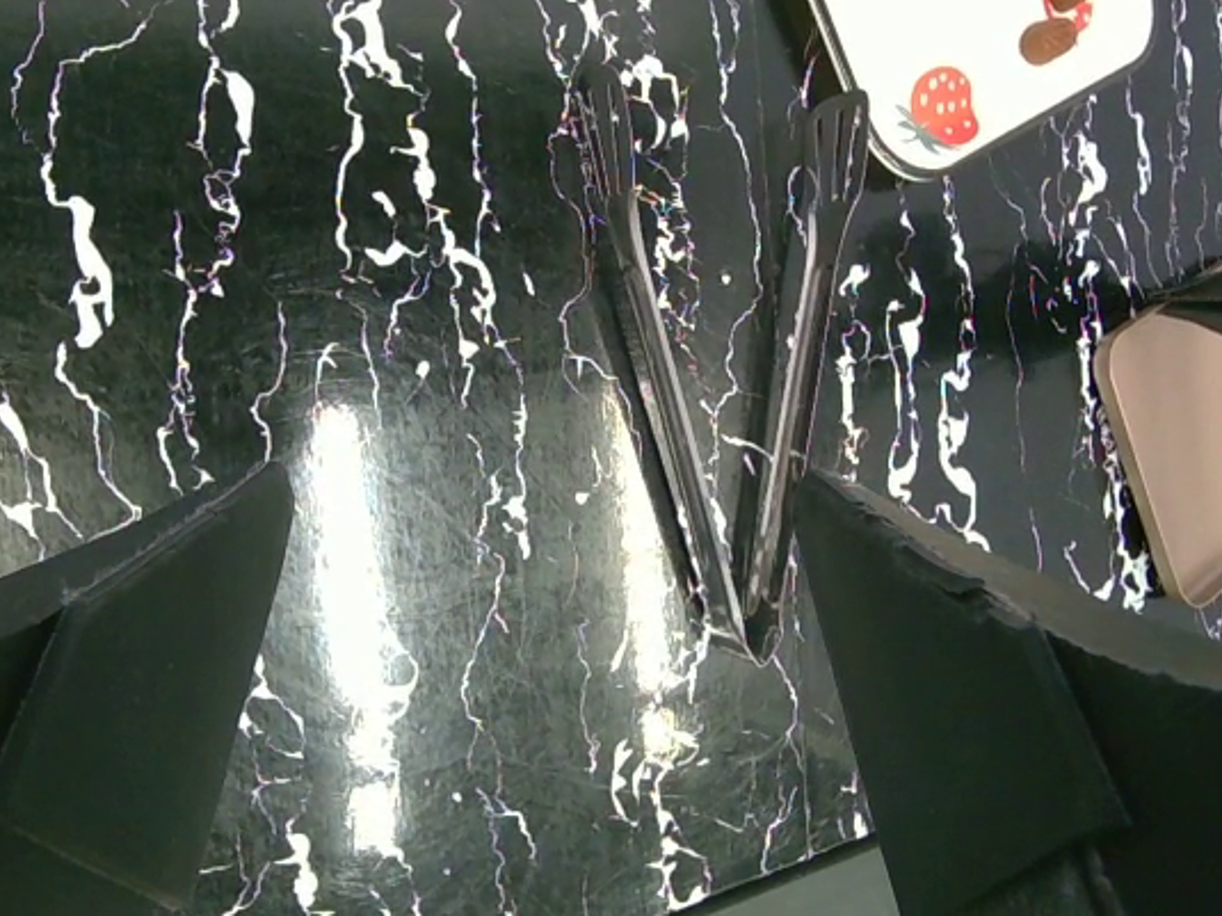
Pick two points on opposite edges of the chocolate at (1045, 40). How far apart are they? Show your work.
True size: about 3.7 cm
Endpoints: (1021, 53), (1075, 26)
Size in the image = sqrt((1075 - 1021)^2 + (53 - 26)^2) = 60 px
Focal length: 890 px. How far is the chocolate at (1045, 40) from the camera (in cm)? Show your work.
Distance = focal length * true size / size in the image = 890 * 3.7 / 60 = 54.9 cm
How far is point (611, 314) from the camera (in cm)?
39.9
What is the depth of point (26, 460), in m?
0.302
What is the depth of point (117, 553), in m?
0.101
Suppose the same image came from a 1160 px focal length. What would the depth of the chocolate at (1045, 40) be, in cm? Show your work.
Distance = focal length * true size / size in the image = 1160 * 3.7 / 60 = 71.5 cm
